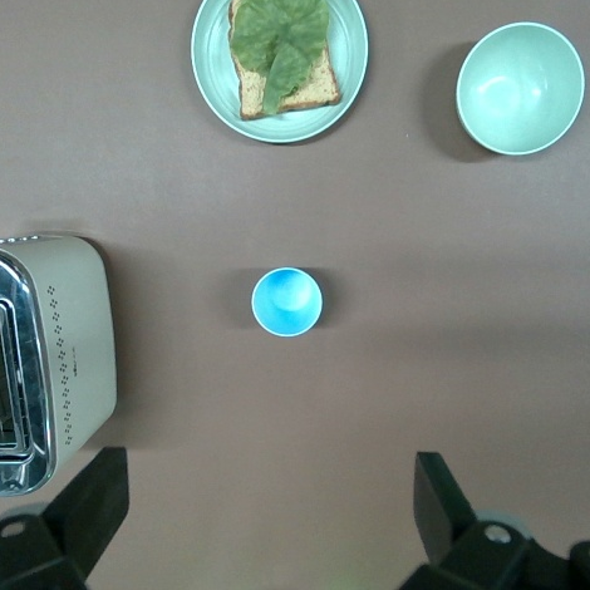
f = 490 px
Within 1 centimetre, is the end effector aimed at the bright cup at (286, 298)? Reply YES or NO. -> NO
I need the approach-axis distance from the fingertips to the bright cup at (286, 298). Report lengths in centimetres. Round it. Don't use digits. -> forty-five centimetres
